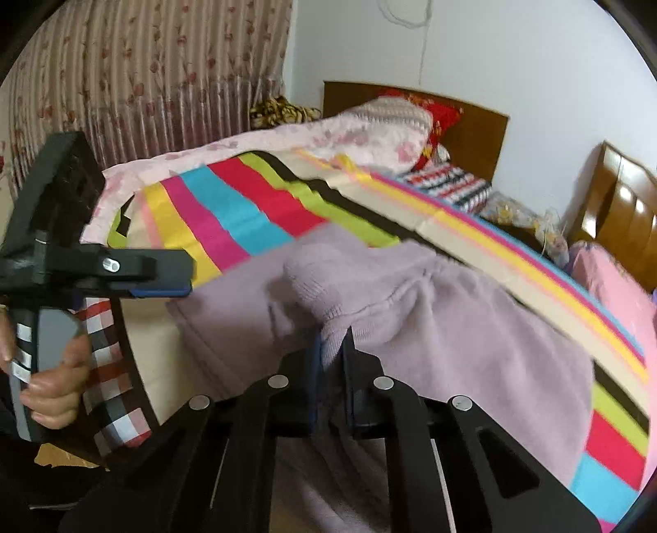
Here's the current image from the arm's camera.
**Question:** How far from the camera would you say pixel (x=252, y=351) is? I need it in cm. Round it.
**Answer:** 17 centimetres

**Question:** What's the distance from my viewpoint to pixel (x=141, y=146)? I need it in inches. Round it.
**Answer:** 49 inches

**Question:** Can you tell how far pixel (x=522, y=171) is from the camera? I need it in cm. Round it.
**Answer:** 112 centimetres

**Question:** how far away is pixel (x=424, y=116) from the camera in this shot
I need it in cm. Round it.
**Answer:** 109 centimetres

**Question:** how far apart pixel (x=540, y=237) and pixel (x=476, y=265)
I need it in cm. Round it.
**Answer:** 96 centimetres

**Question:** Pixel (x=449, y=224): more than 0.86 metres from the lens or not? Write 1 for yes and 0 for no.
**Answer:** 0

